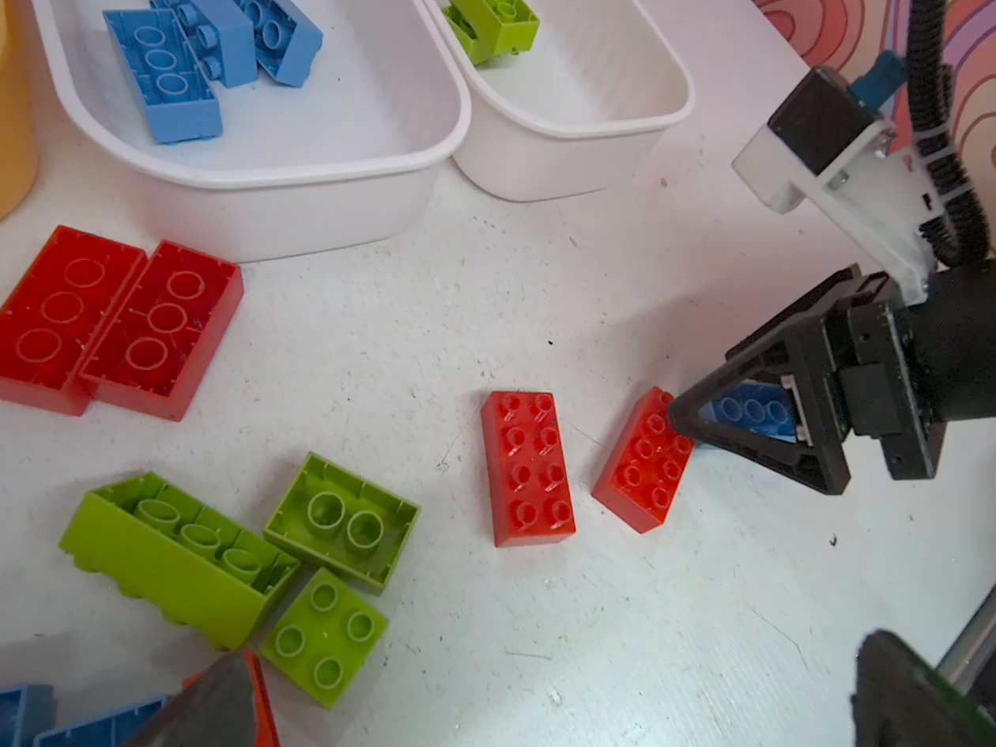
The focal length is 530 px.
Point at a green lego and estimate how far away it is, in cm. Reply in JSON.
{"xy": [340, 522], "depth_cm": 19.8}
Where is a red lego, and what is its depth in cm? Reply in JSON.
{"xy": [524, 450], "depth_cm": 23.9}
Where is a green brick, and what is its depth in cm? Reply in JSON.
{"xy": [155, 539], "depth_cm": 16.5}
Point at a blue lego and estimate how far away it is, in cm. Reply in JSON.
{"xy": [287, 32], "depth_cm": 29.2}
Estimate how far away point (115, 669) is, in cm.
17.6
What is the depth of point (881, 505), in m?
0.326
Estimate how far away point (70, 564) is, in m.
0.184
